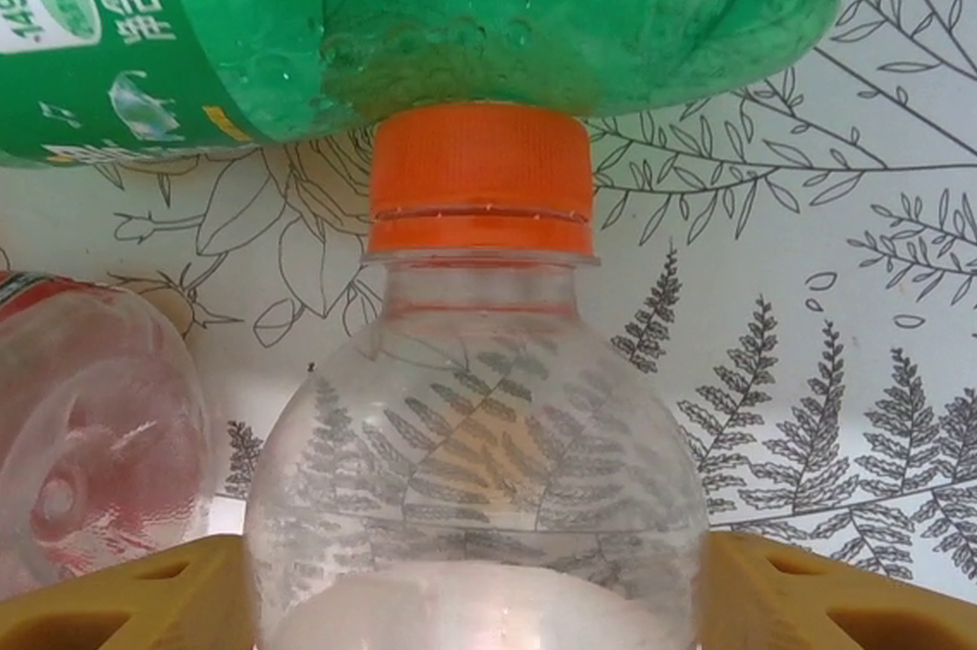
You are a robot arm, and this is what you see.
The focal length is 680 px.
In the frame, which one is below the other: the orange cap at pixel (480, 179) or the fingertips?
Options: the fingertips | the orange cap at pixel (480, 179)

the fingertips

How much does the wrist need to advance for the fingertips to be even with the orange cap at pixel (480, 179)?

0.8 centimetres

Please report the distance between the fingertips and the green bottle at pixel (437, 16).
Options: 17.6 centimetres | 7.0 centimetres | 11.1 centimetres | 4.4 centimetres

7.0 centimetres

